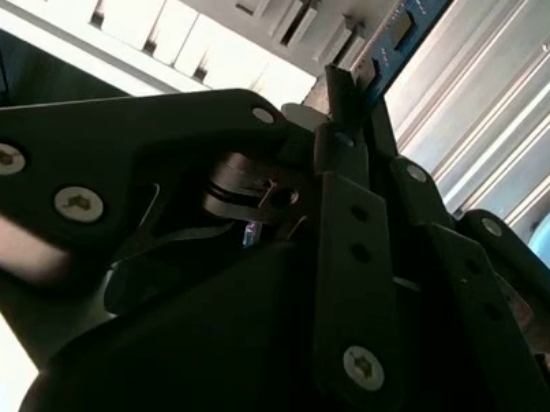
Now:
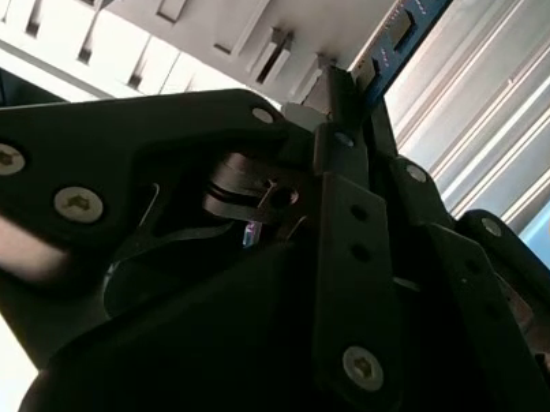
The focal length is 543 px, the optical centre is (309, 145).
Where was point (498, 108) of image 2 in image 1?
[532, 75]
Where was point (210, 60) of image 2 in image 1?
[231, 23]
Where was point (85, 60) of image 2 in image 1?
[97, 24]
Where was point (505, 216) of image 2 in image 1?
[536, 192]
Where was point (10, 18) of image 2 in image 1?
out of view
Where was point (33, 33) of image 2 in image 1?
out of view
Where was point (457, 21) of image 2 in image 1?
out of view
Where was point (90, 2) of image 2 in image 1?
out of view
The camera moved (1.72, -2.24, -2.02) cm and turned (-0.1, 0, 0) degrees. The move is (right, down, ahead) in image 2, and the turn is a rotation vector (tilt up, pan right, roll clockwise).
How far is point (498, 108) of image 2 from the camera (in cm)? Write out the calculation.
Match in image 1: (532, 75)
Lens distortion: small
Corrected for the turn = (532, 75) rotated by (0.1, 0, 0) degrees = (532, 74)
Disparity in x = 532 - 498 = 34 px
Pixels from centre = 532 - 309 = 223 px
Depth = (focal length * move right - pixels from centre * move ahead) / disparity = (543 * 1.72 - 223 * (-2.02)) / 34 = (933.96 - (-450.46)) / 34 = 1384.42 / 34 = 40.7 cm
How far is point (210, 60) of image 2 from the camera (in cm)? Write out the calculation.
Match in image 1: (231, 23)
Lens distortion: small
Corrected for the turn = (231, 23) rotated by (0.1, 0, 0) degrees = (231, 22)
Disparity in y = 22 - 60 = -38 px
Pixels from centre = 22 - 145 = -123 px
Depth = (focal length * move down - pixels from centre * move ahead) / disparity = (543 * (-2.24) - (-123) * (-2.02)) / (-38) = (-1216.32 - 248.46) / (-38) = -1464.78 / (-38) = 38.5 cm
